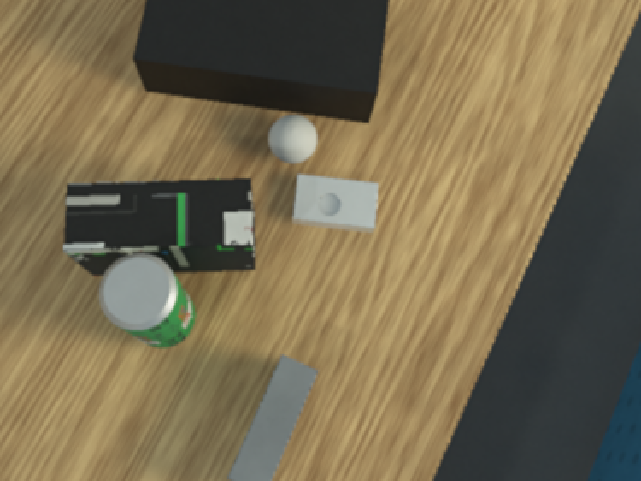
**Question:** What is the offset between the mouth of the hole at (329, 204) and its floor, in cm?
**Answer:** 0.5 cm.

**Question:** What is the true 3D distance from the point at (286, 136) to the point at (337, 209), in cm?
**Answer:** 7.8 cm.

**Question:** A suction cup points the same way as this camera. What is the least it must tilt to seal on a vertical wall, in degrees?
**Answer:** 76°.

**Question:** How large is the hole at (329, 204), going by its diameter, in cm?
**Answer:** 2.0 cm.

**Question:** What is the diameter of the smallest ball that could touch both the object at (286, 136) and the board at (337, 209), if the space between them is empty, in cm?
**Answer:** 1.0 cm.

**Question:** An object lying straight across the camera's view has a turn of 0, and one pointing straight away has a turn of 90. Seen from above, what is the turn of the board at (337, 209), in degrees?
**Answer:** 6°.

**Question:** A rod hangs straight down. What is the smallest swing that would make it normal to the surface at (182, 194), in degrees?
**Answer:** 0°.

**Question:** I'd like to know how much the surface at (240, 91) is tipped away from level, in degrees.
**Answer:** 90°.

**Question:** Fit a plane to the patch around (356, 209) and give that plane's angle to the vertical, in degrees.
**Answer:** 90°.

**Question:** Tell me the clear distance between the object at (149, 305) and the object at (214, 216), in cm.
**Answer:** 1.0 cm.

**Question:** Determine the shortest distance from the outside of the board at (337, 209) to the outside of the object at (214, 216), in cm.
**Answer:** 3.3 cm.

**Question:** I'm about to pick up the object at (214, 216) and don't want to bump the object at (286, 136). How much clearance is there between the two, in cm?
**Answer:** 4.8 cm.

